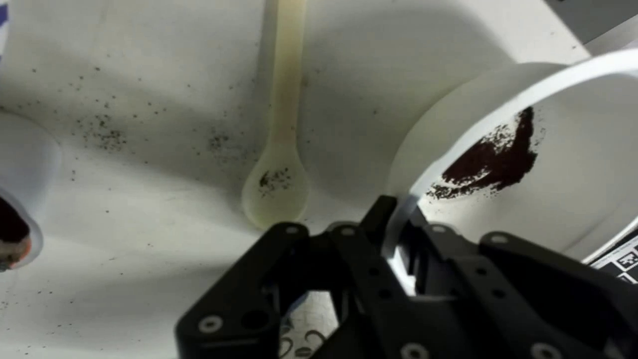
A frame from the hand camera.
How far does the patterned cup at 311,324 lie from the point of view of this shot? (Unit: cm) Round it.
approx. 20 centimetres
Depth of the cream spoon at 276,189 from the viewer? (Unit: cm) Round it.
approx. 20 centimetres
Estimate the true distance between the patterned cup at 311,324 and the cream spoon at 276,189. (Unit: cm) Round it.
approx. 8 centimetres
Depth reading at pixel 375,209? (Unit: cm) Round it.
approx. 15 centimetres
